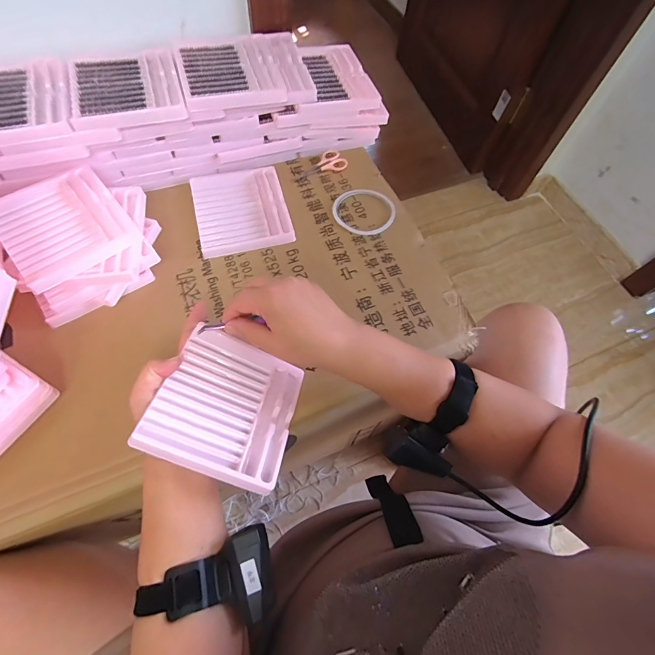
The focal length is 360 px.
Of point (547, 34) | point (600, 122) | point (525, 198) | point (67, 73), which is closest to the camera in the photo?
point (67, 73)

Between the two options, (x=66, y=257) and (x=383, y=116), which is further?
(x=383, y=116)

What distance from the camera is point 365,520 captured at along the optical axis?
0.418m

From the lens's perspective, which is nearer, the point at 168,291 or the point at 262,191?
the point at 168,291

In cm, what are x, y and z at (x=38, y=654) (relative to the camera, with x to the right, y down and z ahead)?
(-26.4, 29.8, 33.2)

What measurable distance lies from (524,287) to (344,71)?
892 millimetres

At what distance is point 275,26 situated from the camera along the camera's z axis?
554 mm

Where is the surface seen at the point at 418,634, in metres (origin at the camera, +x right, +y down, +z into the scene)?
(0.065, 0.221, 0.262)

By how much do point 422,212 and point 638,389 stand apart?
2.781 ft

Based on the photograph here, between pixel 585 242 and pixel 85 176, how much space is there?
4.696 feet

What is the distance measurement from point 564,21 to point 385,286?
40.05 inches

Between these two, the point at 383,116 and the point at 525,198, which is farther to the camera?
the point at 525,198

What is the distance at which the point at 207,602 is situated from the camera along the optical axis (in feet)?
0.983

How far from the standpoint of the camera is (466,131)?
136.6 centimetres

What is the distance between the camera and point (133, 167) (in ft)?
1.693

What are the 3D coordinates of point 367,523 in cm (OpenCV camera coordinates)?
(4.5, 22.1, 41.1)

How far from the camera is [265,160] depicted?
58.2cm

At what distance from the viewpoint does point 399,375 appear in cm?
33.5

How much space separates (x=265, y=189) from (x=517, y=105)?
1.029m

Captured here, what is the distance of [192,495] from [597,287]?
1.414 meters

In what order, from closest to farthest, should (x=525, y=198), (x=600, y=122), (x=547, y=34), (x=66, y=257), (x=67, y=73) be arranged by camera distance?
1. (x=66, y=257)
2. (x=67, y=73)
3. (x=547, y=34)
4. (x=600, y=122)
5. (x=525, y=198)

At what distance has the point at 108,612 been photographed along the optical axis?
0.360 metres

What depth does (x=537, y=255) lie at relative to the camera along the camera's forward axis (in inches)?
48.25
